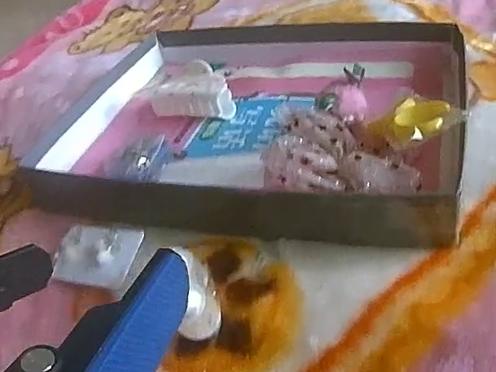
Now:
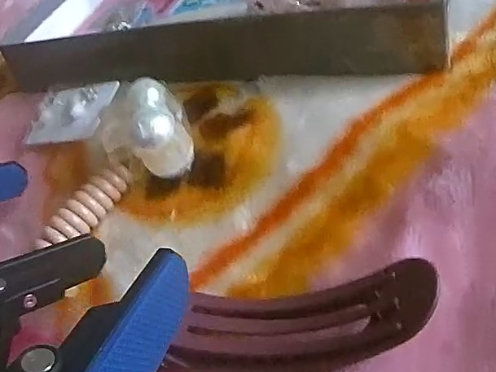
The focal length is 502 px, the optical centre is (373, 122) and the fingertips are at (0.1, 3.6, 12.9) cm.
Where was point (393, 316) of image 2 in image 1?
out of view
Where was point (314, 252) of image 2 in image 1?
out of view
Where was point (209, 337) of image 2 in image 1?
out of view
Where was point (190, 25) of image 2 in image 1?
[213, 190]
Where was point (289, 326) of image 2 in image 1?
out of view
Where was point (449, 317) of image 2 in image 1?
out of view
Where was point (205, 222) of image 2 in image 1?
out of view
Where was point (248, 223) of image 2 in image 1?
out of view
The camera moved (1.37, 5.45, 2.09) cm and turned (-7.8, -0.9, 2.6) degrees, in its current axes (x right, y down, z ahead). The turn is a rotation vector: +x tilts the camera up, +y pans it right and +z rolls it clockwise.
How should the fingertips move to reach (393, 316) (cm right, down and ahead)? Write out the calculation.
Same point in image 1: out of view, so can't triangulate
Depth ~ 14.4 cm
Right of the camera ~ 0.6 cm
Down from the camera ~ 5.9 cm
From the fingertips = (right, down, depth) - fingertips = (0.6, 5.9, 14.4) - (0.1, 3.6, 12.9) = (0.5, 2.3, 1.5) cm
Would the fingertips close on that exact spot? no
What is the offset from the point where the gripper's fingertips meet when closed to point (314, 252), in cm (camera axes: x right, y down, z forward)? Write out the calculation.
Same point in image 1: out of view, so can't triangulate
Depth ~ 18.0 cm
Right of the camera ~ -2.2 cm
Down from the camera ~ 4.8 cm
From the fingertips = (right, down, depth) - fingertips = (-2.2, 4.8, 18.0) - (0.1, 3.6, 12.9) = (-2.3, 1.2, 5.1) cm
Would the fingertips close on that exact spot? no
